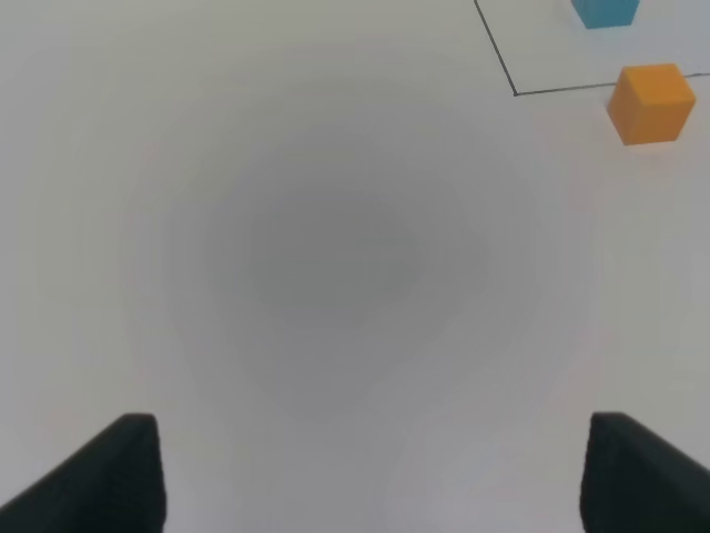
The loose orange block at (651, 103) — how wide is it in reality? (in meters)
0.059
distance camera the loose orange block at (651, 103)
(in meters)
0.467
